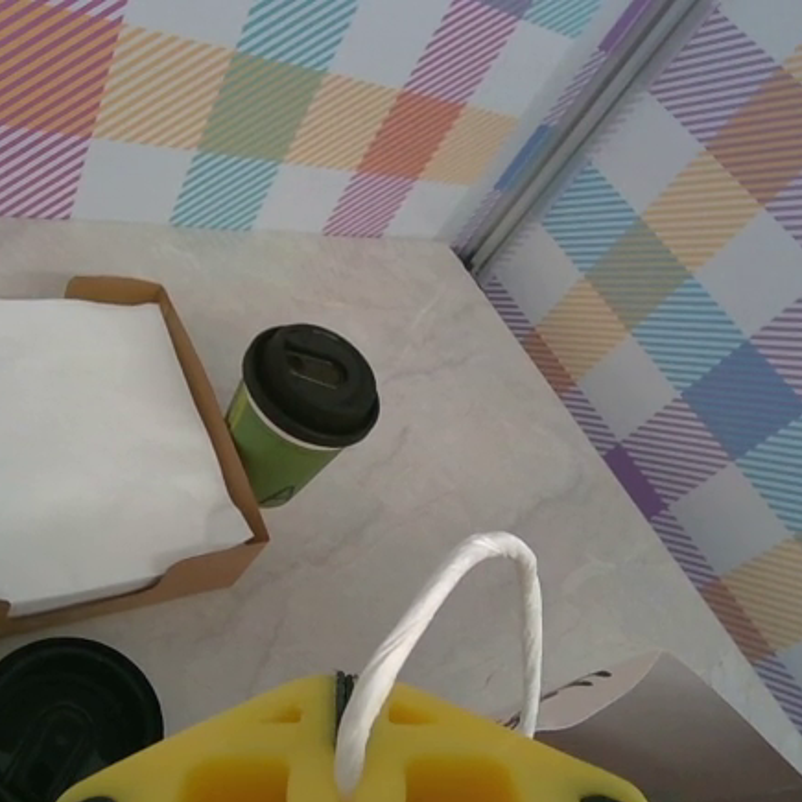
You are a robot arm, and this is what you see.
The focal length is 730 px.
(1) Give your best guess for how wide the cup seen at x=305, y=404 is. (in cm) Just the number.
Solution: 9.6
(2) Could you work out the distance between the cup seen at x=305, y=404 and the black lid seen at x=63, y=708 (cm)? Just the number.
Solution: 19.8
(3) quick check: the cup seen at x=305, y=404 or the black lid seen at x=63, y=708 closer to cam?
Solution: black lid
